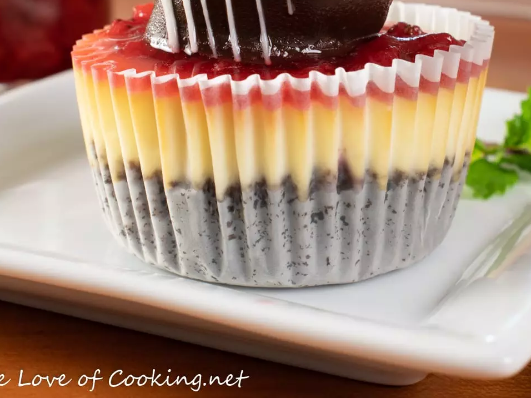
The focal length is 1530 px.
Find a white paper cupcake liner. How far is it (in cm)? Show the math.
Pixel: (288, 162)
Opposite edges: (96, 184), (473, 138)
Apparent span = √((473 − 96)² + (184 − 138)²) = 380 px
Actual span ≈ 6.2 cm
Distance from the camera = focal length × actual span / apparent span = 1530 × 6.2 / 380 = 25.0 cm
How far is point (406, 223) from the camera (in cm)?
25.7
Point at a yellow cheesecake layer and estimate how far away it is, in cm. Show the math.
Pixel: (273, 131)
Opposite edges: (85, 131), (472, 135)
Apparent span = √((472 − 85)² + (135 − 131)²) = 387 px
Actual span ≈ 6.2 cm
Distance from the camera = focal length × actual span / apparent span = 1530 × 6.2 / 387 = 24.5 cm
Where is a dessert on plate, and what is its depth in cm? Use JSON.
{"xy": [285, 84], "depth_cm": 24.0}
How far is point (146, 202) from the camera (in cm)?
25.4
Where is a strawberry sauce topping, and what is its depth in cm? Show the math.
Pixel: (188, 66)
Opposite edges: (76, 53), (462, 42)
Apparent span = √((462 − 76)² + (53 − 42)²) = 386 px
Actual span ≈ 6.4 cm
Distance from the camera = focal length × actual span / apparent span = 1530 × 6.4 / 386 = 25.4 cm
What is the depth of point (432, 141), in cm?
25.5
